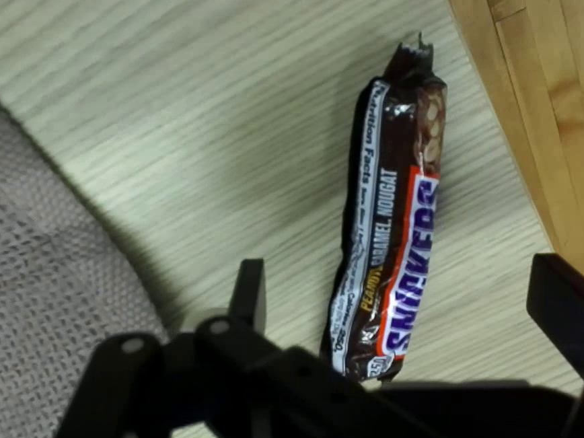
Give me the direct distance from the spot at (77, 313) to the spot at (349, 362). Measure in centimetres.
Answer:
11
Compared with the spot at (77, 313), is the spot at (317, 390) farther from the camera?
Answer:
No.
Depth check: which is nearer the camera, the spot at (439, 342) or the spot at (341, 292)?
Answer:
spot at (341, 292)
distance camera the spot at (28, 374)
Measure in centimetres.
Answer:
20
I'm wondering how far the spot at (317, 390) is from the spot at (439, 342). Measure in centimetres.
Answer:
15
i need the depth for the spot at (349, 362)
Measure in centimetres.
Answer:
19
